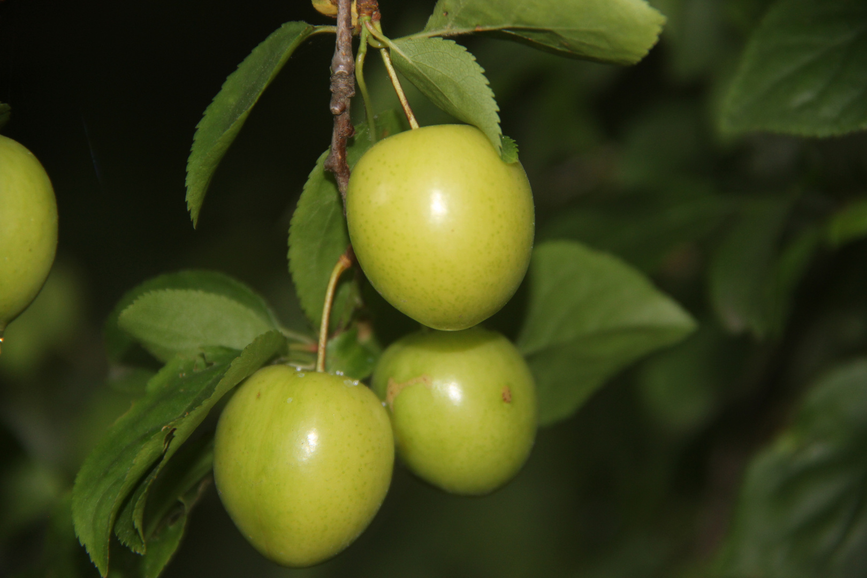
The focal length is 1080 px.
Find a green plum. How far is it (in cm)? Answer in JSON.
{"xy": [441, 223], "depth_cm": 16.3}
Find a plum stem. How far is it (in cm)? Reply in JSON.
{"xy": [329, 302], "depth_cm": 18.6}
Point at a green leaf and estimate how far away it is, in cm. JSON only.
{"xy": [325, 222], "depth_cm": 18.5}
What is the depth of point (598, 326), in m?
0.22
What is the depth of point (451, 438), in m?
0.19
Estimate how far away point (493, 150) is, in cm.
16.7
